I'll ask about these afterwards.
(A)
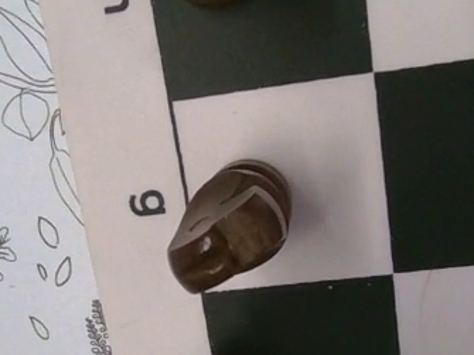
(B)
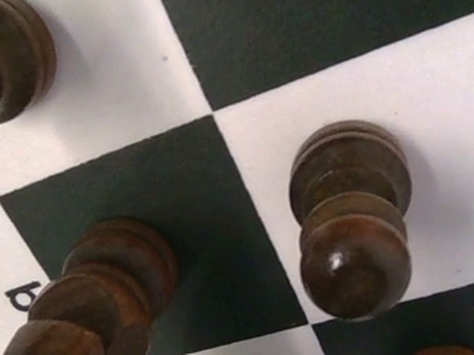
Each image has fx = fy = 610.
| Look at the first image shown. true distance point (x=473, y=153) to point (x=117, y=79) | 6.6 cm |
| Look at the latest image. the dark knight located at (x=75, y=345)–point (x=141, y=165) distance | 3.0 cm |
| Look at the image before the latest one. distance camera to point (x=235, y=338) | 11.9 cm |
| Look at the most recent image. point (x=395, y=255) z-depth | 6.0 cm |
